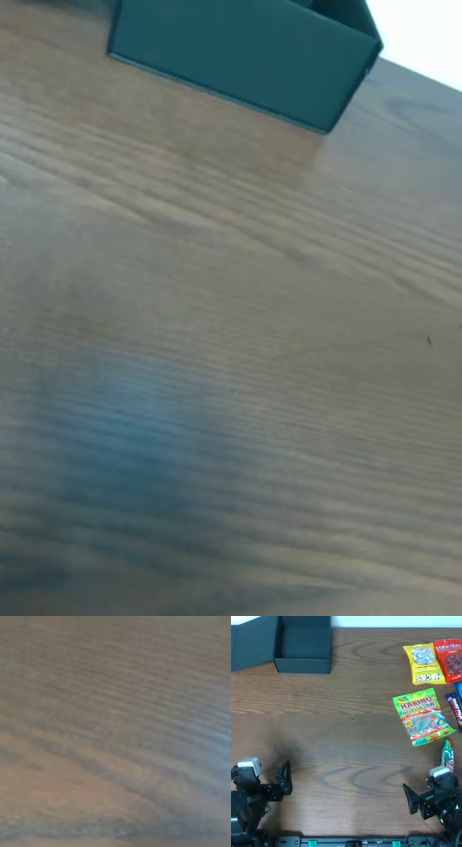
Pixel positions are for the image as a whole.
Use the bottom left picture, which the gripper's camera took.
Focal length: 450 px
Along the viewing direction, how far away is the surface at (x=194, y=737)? approx. 21.7 centimeters
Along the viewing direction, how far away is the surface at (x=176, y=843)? approx. 19.1 centimeters
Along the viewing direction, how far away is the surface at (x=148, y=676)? approx. 23.9 centimeters
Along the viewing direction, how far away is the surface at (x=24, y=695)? approx. 24.1 centimeters
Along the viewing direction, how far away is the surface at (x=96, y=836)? approx. 19.6 centimeters
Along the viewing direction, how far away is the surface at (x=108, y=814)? approx. 20.1 centimeters
